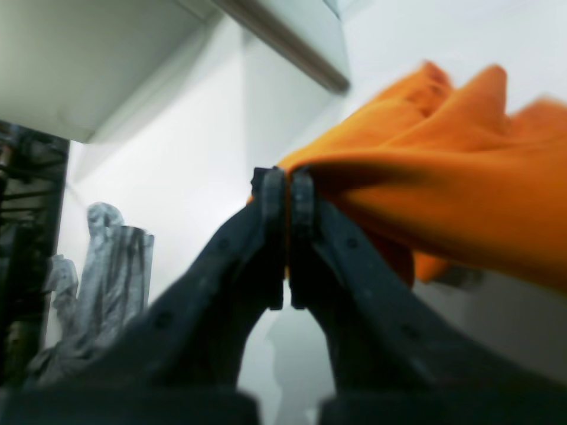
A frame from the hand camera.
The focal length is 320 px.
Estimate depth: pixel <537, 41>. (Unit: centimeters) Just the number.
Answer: 23
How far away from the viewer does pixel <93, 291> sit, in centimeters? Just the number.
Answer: 67
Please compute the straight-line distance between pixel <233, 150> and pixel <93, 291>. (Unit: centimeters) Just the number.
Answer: 47
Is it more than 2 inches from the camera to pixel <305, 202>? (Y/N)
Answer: Y.
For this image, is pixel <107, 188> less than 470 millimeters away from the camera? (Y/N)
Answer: N.
